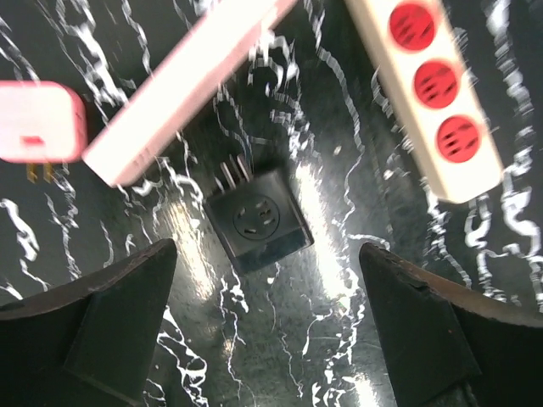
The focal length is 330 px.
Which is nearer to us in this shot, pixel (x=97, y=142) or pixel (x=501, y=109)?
pixel (x=97, y=142)

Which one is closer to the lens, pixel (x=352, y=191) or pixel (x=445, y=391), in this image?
pixel (x=445, y=391)

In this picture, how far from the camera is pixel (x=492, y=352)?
0.061 m

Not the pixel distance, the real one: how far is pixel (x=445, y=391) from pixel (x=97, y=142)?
0.235 m

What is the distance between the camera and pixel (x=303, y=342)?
0.303 m

